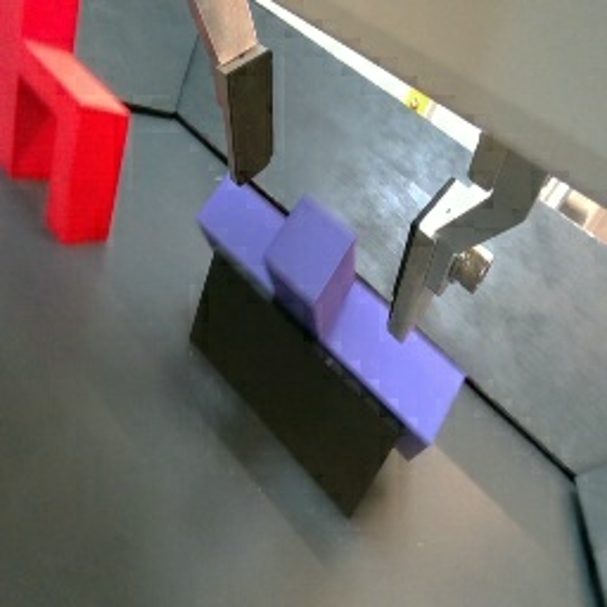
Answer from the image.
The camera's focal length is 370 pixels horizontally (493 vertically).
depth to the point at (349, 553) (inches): 6.9
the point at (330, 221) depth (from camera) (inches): 6.5
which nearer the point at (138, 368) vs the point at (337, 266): point at (337, 266)
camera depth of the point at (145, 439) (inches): 6.5
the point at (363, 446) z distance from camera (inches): 7.0
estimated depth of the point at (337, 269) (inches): 6.3
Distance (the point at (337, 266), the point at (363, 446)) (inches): 2.7
